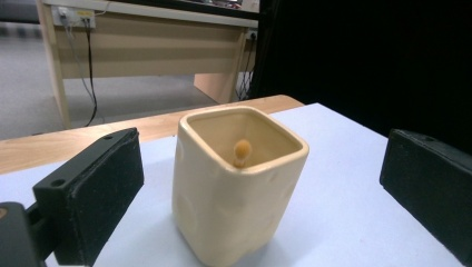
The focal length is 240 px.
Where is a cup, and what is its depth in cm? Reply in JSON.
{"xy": [237, 184], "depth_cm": 14.9}
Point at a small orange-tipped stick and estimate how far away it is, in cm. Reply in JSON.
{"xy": [242, 151], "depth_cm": 12.9}
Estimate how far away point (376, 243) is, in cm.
26.2
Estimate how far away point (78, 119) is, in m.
1.585
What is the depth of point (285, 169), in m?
0.168
